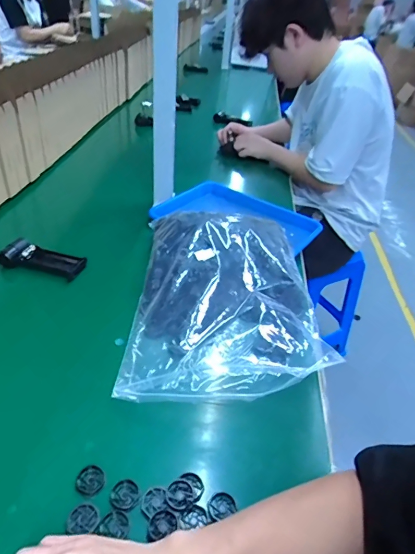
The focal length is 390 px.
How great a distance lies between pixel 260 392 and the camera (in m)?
0.525

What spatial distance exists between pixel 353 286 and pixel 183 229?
0.867 m

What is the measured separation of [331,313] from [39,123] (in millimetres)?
1195

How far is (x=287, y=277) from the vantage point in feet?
2.110

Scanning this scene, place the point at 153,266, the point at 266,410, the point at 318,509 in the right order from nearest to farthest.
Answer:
1. the point at 318,509
2. the point at 266,410
3. the point at 153,266

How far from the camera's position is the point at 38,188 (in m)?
1.003

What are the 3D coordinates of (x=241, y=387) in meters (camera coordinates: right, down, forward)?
(0.048, 0.155, 0.544)

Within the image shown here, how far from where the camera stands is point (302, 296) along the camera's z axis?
0.646 metres

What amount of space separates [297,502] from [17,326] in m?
0.660

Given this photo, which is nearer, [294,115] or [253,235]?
[253,235]

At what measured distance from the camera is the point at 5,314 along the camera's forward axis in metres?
0.803

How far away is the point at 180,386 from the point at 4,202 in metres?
0.655

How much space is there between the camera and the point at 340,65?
0.961 metres

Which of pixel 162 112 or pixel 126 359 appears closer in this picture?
pixel 126 359

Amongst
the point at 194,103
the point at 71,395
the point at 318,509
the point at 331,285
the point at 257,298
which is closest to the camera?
the point at 318,509

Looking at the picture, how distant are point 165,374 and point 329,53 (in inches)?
44.23

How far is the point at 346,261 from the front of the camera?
1.246m

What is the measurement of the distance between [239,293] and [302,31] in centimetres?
87.1

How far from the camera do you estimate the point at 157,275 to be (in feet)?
2.171

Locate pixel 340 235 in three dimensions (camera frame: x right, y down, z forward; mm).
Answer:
(392, -124, 1144)

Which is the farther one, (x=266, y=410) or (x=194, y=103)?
(x=194, y=103)

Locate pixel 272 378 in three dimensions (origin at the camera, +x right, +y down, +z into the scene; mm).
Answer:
(90, 140, 538)

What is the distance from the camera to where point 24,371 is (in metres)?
0.805
